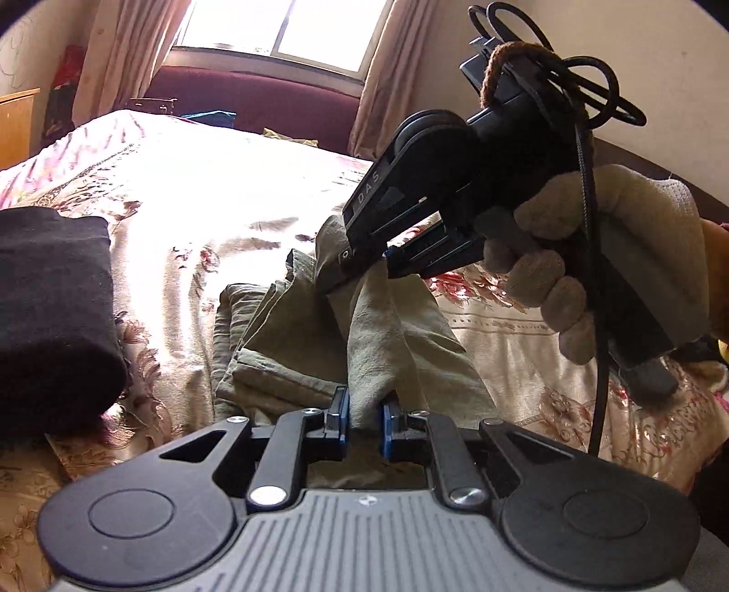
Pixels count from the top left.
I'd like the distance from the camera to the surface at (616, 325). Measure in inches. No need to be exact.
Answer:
I'd say 4 inches.
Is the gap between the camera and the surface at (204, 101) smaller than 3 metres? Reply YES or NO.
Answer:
YES
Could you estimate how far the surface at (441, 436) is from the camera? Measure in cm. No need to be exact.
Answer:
I'd say 9 centimetres.
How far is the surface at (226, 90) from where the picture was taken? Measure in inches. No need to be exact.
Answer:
Approximately 61 inches.
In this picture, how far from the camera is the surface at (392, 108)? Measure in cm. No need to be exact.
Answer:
188 centimetres or so.
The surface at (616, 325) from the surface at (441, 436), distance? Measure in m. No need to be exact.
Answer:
0.09 metres
